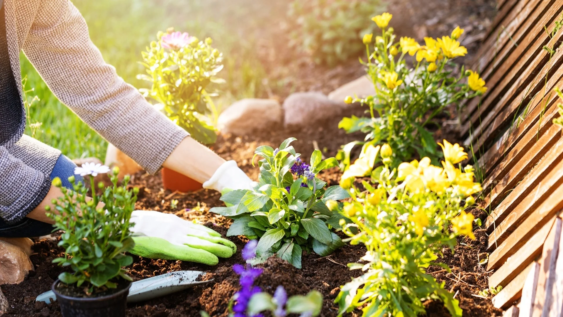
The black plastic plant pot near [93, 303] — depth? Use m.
approximately 1.13 m
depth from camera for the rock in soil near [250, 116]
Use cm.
approximately 200 cm
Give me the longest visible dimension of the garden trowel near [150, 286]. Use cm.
approximately 31 cm
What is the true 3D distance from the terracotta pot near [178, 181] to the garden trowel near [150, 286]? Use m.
approximately 0.44 m
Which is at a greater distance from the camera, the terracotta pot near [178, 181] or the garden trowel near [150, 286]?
the terracotta pot
